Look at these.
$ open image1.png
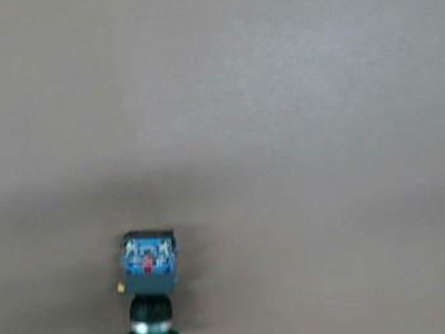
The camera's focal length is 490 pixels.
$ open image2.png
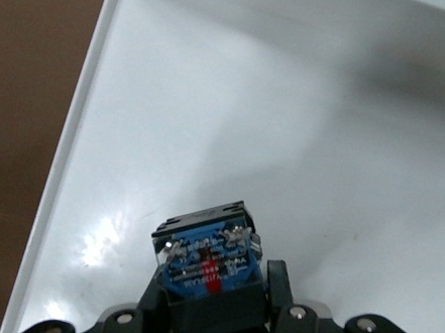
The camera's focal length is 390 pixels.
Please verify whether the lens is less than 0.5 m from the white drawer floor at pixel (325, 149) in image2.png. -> yes
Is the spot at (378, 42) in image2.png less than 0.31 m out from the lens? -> yes
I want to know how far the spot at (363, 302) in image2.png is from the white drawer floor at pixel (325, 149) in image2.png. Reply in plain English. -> The distance separating the spot at (363, 302) in image2.png and the white drawer floor at pixel (325, 149) in image2.png is roughly 0.085 m.
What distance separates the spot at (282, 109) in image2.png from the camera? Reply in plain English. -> The z-distance from the camera to the spot at (282, 109) in image2.png is 0.206 m.
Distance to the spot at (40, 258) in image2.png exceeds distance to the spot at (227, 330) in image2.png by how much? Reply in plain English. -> Measured from the camera, the spot at (40, 258) in image2.png sits behind the spot at (227, 330) in image2.png by 0.104 m.
